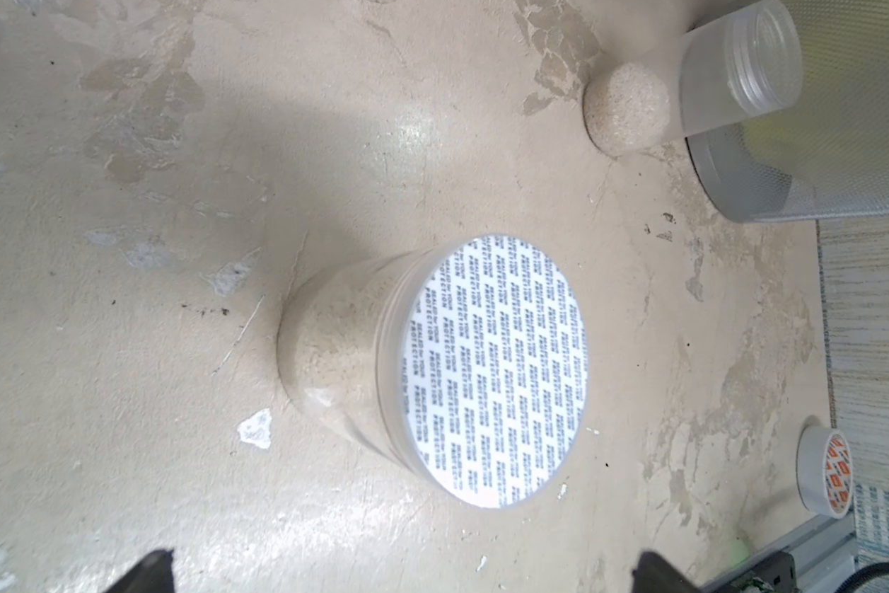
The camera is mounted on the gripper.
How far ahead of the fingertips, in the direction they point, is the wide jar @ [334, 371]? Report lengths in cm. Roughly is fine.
8
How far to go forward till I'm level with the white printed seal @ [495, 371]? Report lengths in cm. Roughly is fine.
6
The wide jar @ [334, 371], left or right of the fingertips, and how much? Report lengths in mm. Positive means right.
-28
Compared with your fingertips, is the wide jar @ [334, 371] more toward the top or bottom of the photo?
top
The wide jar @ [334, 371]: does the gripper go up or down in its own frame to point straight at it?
down
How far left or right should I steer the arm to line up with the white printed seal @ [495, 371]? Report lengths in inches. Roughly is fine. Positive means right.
1
